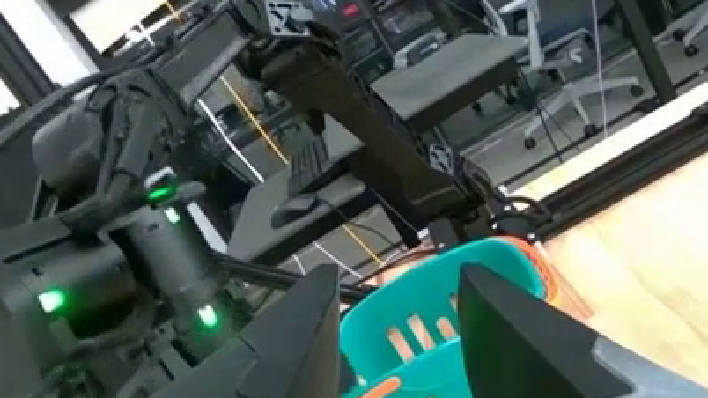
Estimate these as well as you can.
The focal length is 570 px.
(1) Could you estimate how far the point at 610,131 is from the camera? Reply in plain English.
Solution: About 2.975 meters.
(2) Tell which is farther away: the point at 245,344 or the point at 656,154. Reply in plain English.
Solution: The point at 656,154 is further.
(3) am i right that the point at 536,25 is further from camera than the point at 122,184
Reply YES or NO.
Solution: YES
(4) Distance of the point at 464,97 from the lens? Reply in plain English.
Solution: Maybe 1.132 meters.
(5) From where this photo was taken, how far away is the point at 508,379? Reply in plain English.
Solution: 0.082 meters from the camera.
(6) From the point at 656,154, how far is the point at 610,131? Reply in plain English.
Solution: About 2.448 meters, straight-line.
(7) If I drew a straight line from the point at 508,379 to the point at 536,25, how long would it be? Reply in plain English.
Solution: Around 3.277 meters.
